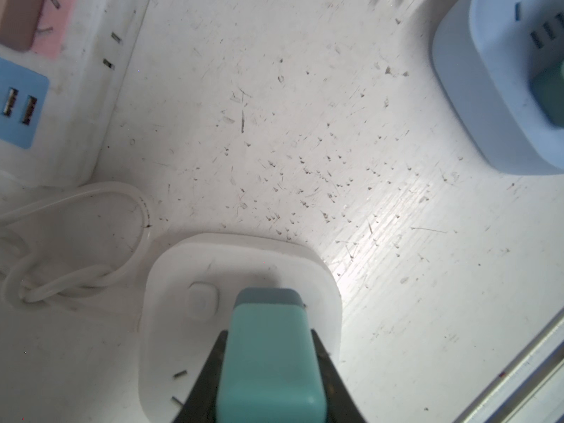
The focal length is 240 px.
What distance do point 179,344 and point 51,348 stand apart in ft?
0.34

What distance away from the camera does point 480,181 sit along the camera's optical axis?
143mm

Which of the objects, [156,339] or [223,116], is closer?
[156,339]

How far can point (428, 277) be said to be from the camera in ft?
0.48

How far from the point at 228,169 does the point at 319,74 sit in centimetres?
7.3

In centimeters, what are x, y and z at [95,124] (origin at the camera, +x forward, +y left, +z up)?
(12.3, 10.2, 4.5)

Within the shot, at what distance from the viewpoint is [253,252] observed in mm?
115

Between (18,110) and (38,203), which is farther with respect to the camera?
(38,203)

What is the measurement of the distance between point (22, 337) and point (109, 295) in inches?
2.54

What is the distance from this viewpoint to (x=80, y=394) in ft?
0.48

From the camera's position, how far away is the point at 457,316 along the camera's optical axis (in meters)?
0.15

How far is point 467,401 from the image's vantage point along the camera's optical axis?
0.15 meters

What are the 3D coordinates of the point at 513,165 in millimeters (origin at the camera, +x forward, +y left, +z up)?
(128, -117, 22)

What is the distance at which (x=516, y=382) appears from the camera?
0.498 feet

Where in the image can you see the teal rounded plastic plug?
(270,381)

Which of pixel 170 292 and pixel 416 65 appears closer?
pixel 170 292

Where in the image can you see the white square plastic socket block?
(182,270)

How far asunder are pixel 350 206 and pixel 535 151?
82mm

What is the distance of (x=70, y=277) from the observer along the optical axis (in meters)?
0.13
